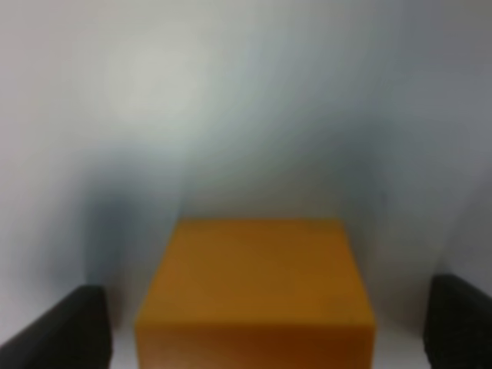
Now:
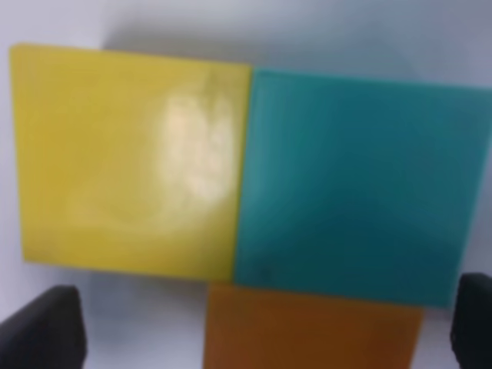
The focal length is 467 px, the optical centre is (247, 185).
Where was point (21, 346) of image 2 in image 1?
on the gripper
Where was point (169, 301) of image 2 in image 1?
out of view
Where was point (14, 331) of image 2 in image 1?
on the gripper
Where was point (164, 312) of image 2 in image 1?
out of view
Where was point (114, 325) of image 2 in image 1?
out of view
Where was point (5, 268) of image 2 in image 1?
out of view
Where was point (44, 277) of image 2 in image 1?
out of view
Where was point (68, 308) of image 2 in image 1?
on the gripper
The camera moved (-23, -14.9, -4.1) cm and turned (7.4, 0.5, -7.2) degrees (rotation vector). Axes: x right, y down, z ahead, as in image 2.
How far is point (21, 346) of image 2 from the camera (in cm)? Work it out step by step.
Same point in image 1: it moves with the camera, so can't triangulate
Estimated depth: about 9.1 cm
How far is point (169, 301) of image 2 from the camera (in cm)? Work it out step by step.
Same point in image 1: out of view, so can't triangulate
Estimated depth: about 15.4 cm
